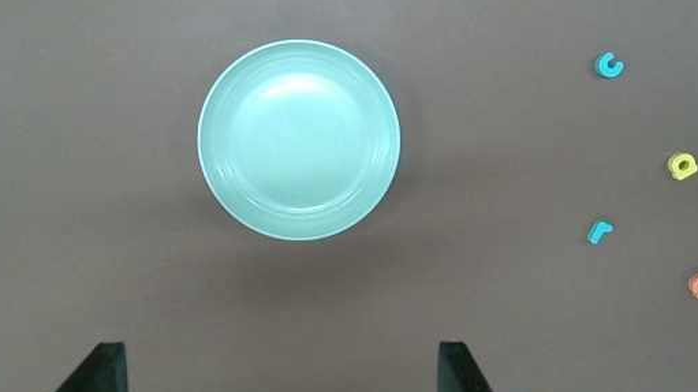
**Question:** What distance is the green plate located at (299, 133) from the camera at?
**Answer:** about 0.532 metres

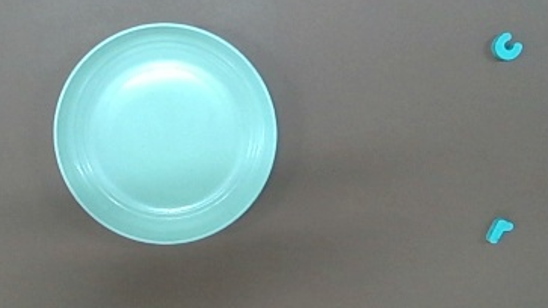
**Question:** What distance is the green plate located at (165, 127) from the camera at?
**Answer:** about 0.534 metres

